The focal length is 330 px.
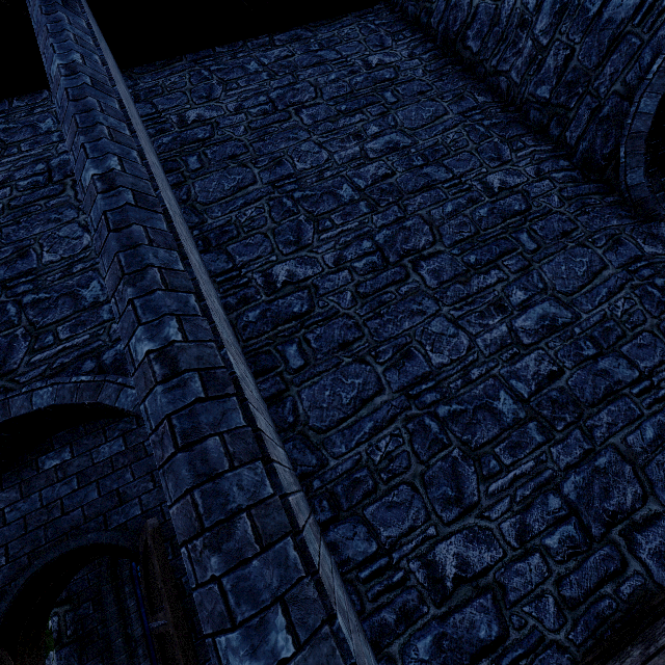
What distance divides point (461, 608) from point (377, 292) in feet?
10.4

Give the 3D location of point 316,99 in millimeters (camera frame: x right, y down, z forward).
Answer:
(-276, -3998, 5699)

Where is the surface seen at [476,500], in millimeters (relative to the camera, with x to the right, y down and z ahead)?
(1370, 1598, 3166)

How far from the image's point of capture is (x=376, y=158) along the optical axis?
16.8 ft

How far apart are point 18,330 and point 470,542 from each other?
208 inches

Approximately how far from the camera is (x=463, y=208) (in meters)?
4.72

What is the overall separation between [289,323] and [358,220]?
182cm

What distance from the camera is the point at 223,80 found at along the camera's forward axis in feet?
19.3

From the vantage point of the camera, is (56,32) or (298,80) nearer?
(56,32)

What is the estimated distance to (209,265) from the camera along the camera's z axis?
4.23 meters

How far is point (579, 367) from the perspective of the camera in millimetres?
3758

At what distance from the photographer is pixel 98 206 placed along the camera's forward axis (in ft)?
7.42

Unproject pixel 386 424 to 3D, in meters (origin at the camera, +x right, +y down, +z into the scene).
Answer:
(0.55, 0.95, 3.44)

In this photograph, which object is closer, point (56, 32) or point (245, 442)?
point (245, 442)

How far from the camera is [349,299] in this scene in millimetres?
4059

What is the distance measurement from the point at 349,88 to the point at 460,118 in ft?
6.54

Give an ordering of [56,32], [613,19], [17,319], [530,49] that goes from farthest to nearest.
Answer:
[530,49] > [613,19] > [17,319] > [56,32]

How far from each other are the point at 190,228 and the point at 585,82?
5.89 meters

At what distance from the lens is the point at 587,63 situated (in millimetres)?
4582

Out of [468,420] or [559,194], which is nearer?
[468,420]

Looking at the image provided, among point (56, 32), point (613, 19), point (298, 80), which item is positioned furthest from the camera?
point (298, 80)

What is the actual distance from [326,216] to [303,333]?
1.79 m

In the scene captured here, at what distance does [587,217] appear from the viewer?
4703mm
